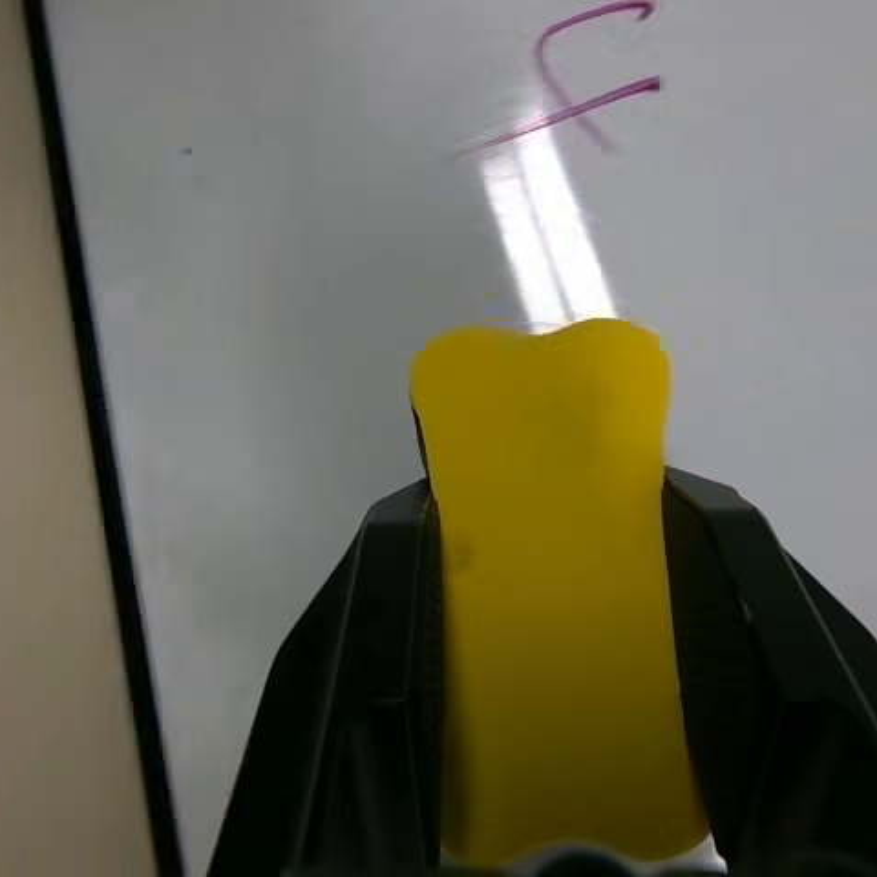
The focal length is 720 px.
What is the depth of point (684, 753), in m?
0.08
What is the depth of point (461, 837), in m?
0.08
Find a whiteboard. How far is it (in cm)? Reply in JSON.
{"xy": [254, 382], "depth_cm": 12.9}
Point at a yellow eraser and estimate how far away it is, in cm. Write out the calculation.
Pixel: (543, 424)
Edge pixels: (540, 337), (575, 840)
Apparent span = √((575 - 540)² + (840 - 337)²) = 504 px
Physical span ≈ 5.8 cm
Depth = focal length · physical span / apparent span = 720 · 5.8 / 504 = 8.3 cm
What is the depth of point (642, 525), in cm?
8.5
